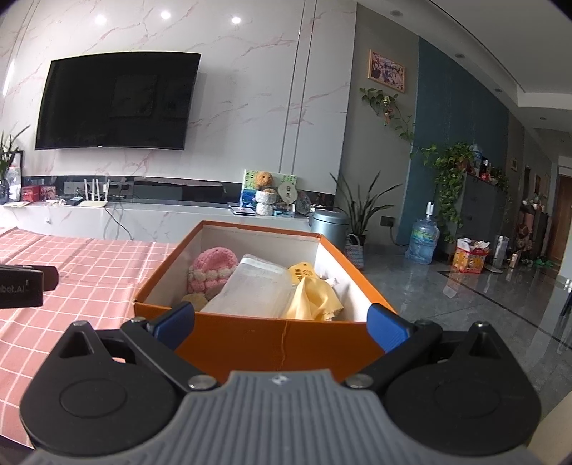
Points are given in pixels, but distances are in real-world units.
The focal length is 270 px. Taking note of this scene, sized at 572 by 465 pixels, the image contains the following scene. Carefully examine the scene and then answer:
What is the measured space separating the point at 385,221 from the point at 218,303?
91.21 inches

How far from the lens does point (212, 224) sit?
441 mm

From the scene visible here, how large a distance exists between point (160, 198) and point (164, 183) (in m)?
0.11

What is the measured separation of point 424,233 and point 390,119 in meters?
1.08

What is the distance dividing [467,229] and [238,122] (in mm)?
2363

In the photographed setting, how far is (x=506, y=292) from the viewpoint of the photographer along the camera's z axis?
1.74 m

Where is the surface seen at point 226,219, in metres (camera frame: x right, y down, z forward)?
(-0.354, -0.136, 1.643)

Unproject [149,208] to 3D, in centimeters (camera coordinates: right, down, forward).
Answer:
(-83.8, -20.5, 152.1)

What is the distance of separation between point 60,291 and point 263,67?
1.91 meters

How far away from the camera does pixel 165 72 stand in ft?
4.53

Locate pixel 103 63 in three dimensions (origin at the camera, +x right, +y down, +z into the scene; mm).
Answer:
(-1223, -1209, 1203)

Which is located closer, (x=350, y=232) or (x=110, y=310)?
(x=110, y=310)

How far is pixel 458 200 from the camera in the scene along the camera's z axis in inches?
86.29

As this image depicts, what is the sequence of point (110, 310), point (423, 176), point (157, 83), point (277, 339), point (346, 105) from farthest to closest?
point (423, 176) > point (346, 105) > point (157, 83) > point (110, 310) > point (277, 339)

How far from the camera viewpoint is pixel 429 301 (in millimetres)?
1503

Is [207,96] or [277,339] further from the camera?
[207,96]

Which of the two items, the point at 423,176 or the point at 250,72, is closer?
the point at 250,72

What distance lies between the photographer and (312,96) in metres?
1.82

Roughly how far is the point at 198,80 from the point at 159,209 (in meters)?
0.94

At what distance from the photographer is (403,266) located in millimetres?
2124

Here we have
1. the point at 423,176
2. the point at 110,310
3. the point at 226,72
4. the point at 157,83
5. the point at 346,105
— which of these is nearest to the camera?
the point at 110,310

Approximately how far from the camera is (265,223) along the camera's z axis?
5.693 ft

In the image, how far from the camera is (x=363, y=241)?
199.8cm
